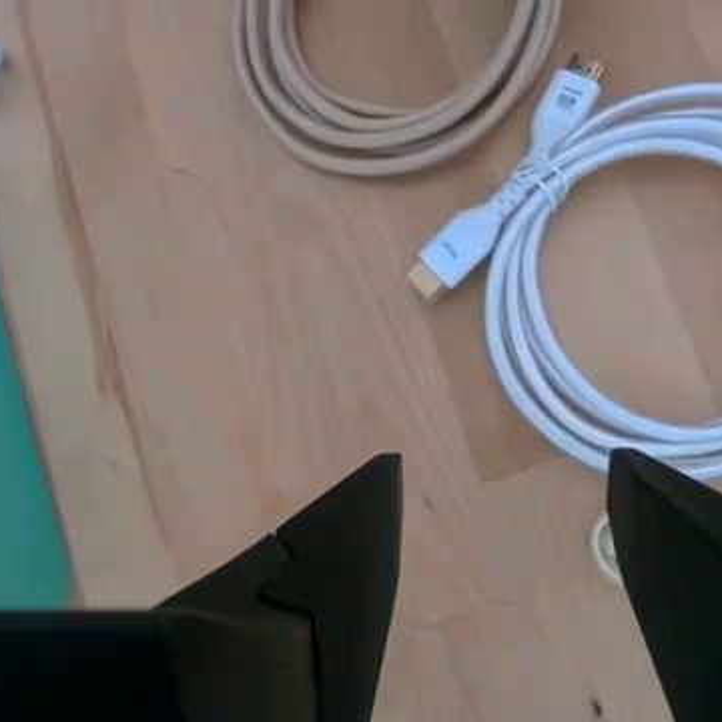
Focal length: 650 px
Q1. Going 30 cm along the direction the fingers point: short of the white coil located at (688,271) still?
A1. no

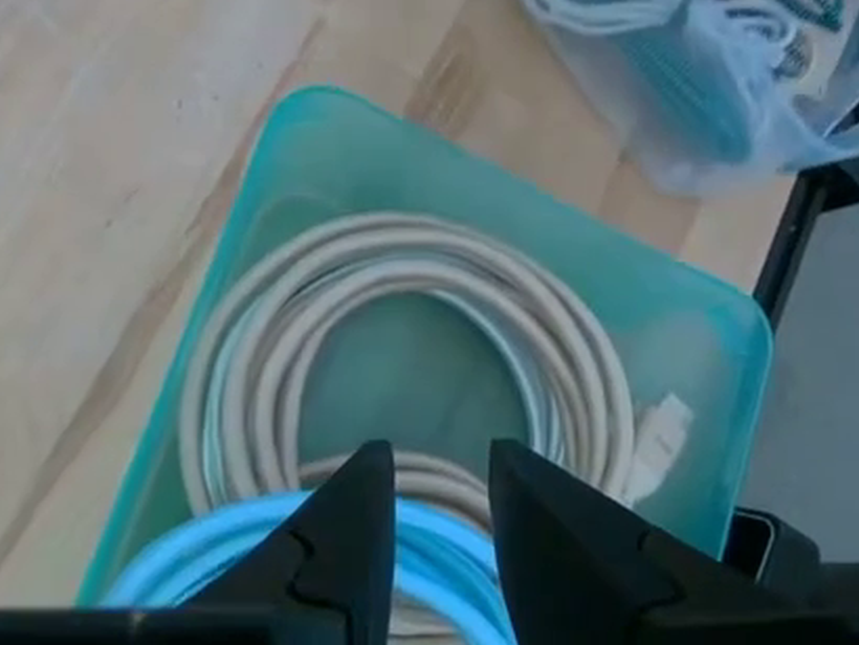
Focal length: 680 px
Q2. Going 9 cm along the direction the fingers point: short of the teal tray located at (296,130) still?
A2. yes

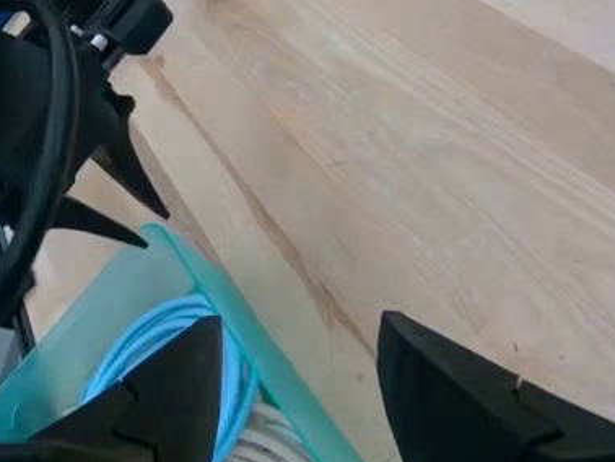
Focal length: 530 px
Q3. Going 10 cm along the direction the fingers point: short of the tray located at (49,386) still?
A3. yes

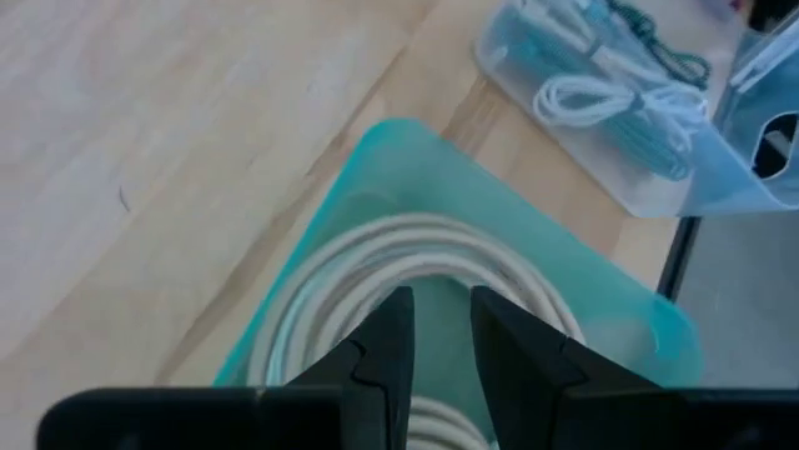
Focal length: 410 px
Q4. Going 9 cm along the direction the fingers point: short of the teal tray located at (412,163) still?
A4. yes

